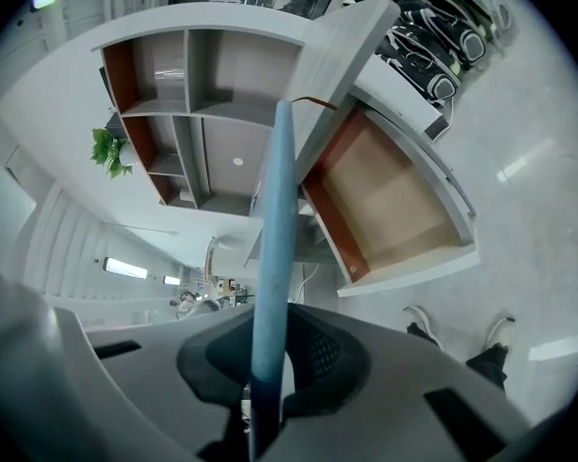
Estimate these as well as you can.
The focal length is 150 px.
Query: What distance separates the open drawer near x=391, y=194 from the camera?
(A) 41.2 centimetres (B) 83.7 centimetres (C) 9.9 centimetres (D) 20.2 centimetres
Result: D
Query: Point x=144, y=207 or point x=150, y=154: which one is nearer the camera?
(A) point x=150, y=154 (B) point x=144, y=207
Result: A
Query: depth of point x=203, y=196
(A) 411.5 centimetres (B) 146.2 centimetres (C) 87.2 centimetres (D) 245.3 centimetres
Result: C
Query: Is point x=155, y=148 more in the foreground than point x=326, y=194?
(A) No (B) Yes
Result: A
